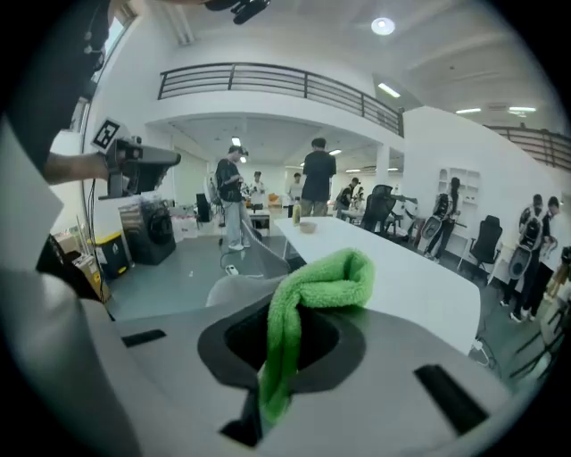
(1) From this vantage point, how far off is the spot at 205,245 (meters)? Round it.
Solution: 2.19 m.
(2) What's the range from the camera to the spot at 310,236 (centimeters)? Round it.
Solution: 74 cm.
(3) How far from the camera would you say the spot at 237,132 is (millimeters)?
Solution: 3100 mm.
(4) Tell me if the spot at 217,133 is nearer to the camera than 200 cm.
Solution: No.
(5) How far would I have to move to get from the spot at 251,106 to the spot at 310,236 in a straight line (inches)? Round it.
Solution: 94 in.
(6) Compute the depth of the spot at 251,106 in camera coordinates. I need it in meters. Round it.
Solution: 1.76 m.
